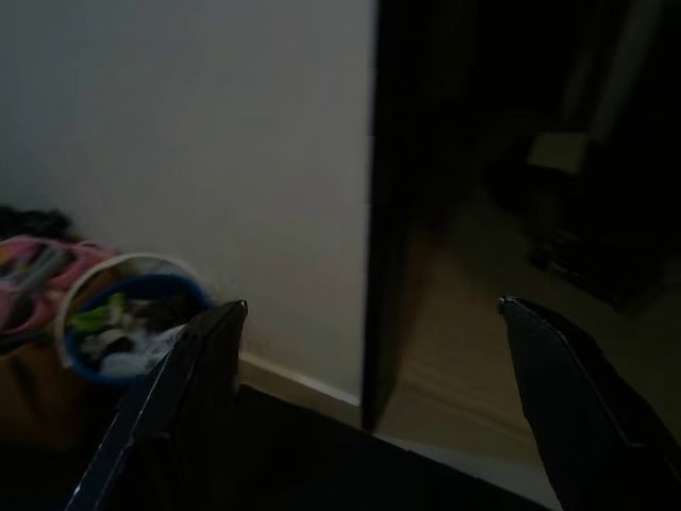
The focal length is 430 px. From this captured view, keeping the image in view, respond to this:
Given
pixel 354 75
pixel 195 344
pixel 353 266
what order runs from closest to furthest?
pixel 195 344 < pixel 354 75 < pixel 353 266

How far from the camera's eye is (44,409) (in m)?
0.844

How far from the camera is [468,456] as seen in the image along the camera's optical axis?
0.953 m

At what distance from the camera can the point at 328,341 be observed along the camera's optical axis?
2.949 feet

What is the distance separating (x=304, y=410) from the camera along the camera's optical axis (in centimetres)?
100.1

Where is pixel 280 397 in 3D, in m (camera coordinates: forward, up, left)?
(1.028, -0.351, 0.145)

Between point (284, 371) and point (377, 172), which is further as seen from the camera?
point (284, 371)

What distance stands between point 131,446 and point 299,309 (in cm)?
82.0

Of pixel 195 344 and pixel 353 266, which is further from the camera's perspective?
pixel 353 266

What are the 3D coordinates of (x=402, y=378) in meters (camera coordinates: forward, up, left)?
(1.128, -0.335, -0.161)

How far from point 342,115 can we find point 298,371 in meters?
0.631

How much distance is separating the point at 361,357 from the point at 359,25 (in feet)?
1.998

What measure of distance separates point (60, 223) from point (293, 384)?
678 millimetres

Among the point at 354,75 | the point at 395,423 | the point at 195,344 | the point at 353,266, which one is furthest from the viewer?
the point at 395,423

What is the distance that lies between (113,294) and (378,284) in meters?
0.570

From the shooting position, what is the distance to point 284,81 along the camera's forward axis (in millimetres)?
599

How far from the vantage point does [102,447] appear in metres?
0.069

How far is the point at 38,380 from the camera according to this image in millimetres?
816

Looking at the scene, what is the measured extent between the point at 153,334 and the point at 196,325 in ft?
2.826

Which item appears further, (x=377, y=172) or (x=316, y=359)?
(x=316, y=359)

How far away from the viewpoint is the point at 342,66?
0.555 m

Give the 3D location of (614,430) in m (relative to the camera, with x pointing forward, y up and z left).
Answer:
(0.069, -0.029, -0.044)

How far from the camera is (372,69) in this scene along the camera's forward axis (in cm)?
54.0
